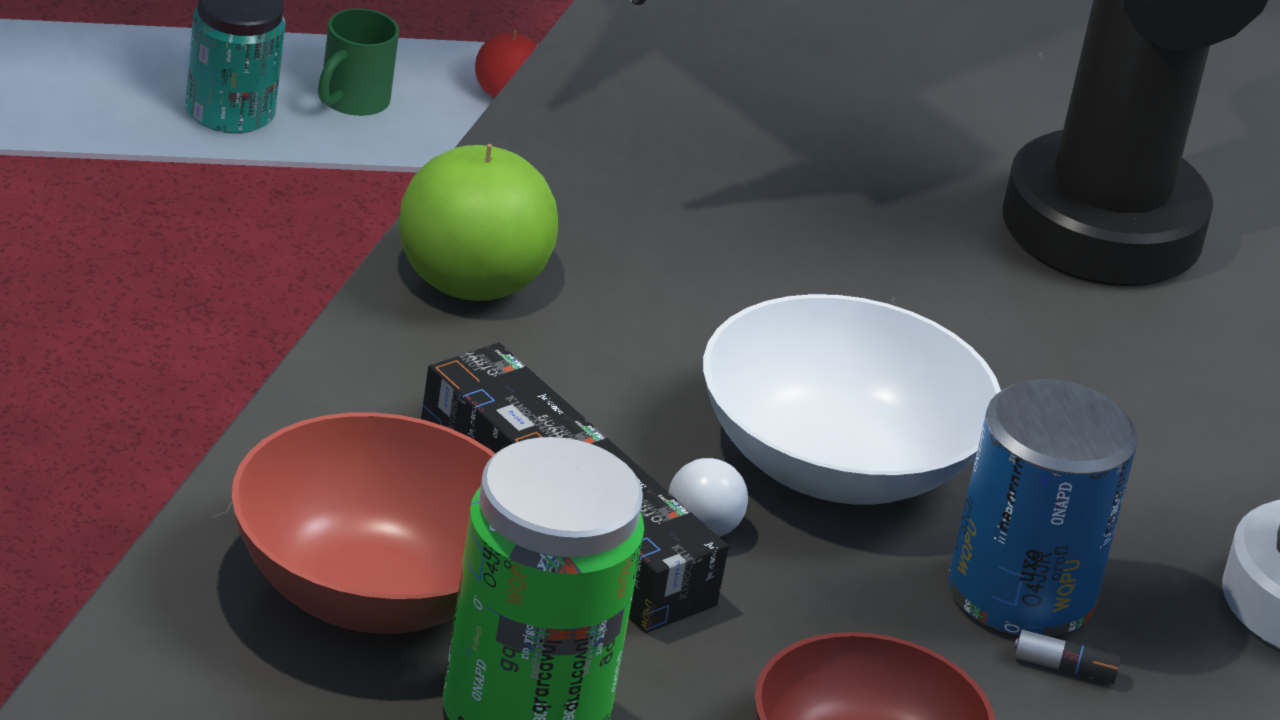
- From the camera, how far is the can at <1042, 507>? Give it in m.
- Approx. 2.07 m
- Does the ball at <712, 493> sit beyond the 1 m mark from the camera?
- Yes
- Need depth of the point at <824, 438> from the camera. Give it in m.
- Approx. 2.23 m
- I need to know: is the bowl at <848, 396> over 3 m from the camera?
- No
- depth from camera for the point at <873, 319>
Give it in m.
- Approx. 2.26 m
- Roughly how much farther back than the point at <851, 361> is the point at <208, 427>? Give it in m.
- Approx. 1.42 m
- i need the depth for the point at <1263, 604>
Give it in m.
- Approx. 2.14 m
